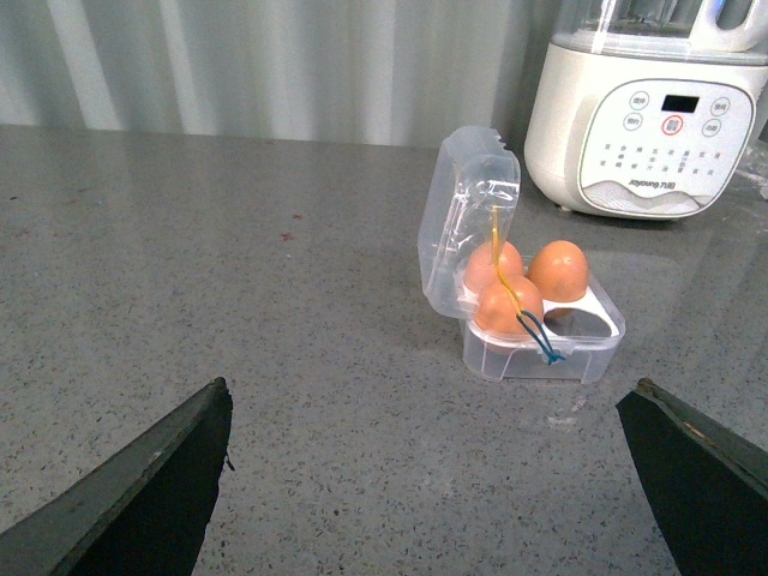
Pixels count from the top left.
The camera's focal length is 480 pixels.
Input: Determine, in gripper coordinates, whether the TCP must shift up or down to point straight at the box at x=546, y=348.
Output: Move the gripper down.
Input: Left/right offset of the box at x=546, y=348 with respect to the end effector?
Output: 8.9 cm right, approximately.
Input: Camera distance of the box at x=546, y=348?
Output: Roughly 28.4 cm from the viewpoint.
